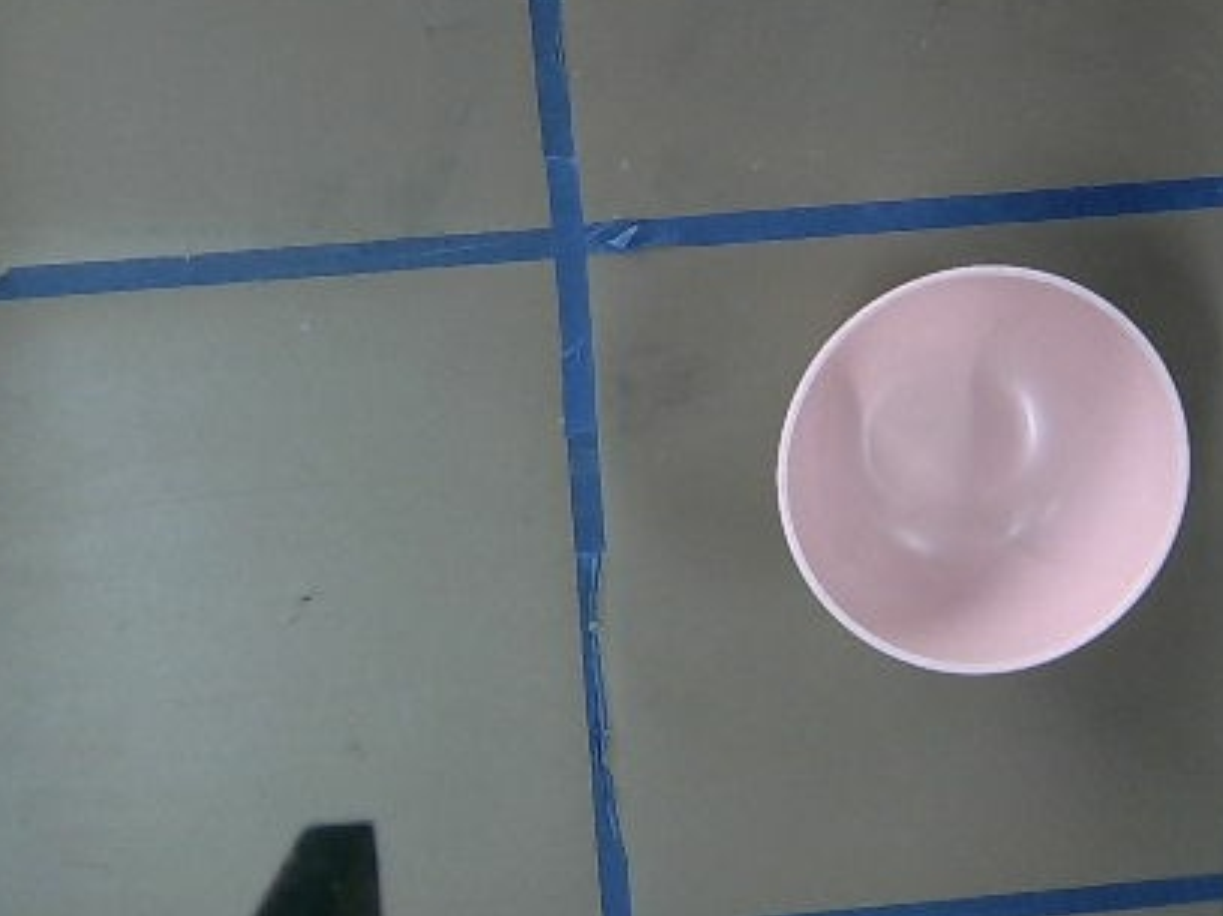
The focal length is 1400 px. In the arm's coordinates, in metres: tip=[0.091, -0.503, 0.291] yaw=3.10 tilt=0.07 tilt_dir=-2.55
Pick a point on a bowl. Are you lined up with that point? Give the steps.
Bowl: pixel (981, 445)
Going straight down, the gripper lands at: (687, 472)
Offset right in the image ≈ 0.093 m
Offset up in the image ≈ 0.006 m
Image right, in the arm's axes = (cos(yaw), sin(yaw)) = (cos(3.10), sin(3.10)) = (-0.999, 0.042)
Image up, in the arm's axes = (-sin(yaw), cos(yaw)) = (-0.042, -0.999)
Move = offset right × image right + offset up × image up = 0.093 × (-0.999, 0.042) + 0.006 × (-0.042, -0.999) = (-0.093, -0.002) m
New position = tip + move = (0.091, -0.503) + (-0.093, -0.002) = (-0.002, -0.505) m
Length of the move = √((-0.093)² + (-0.002)²) = 0.093 m
Lined up (within 0.02 m)? 0.093 ≥ 0.02, so no
